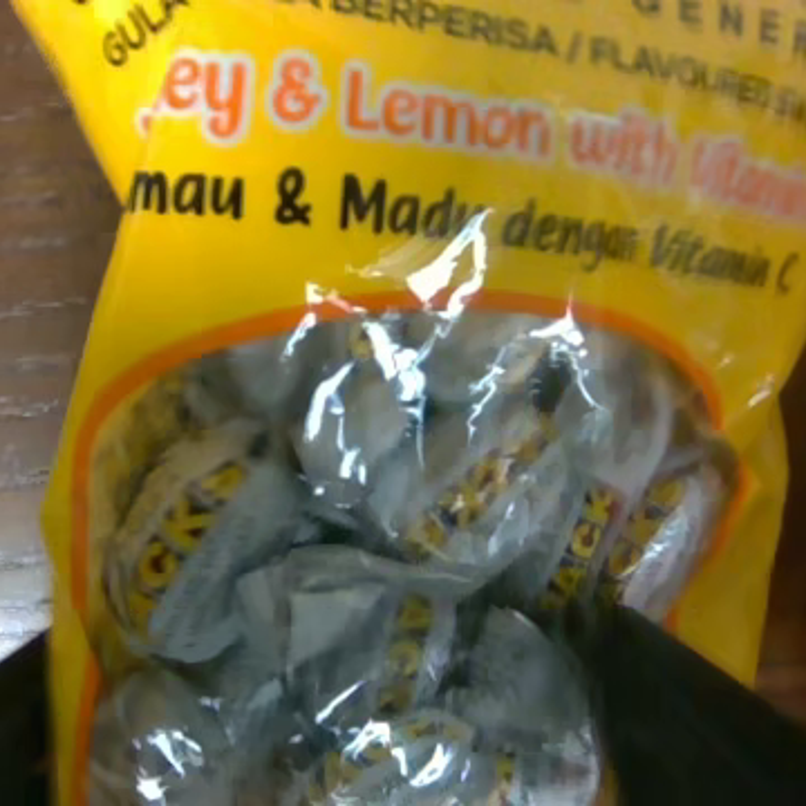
Query: Please report the up or down distance, in the wrist camera image, between the gripper's pointing line and the packet at 491,204. (Unit: cm) Format: JSON Count up as positive.
Result: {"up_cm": 5.9}
Query: Where's the packet at 491,204 relative to the claw, left or right? Format: JSON
Result: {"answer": "right"}
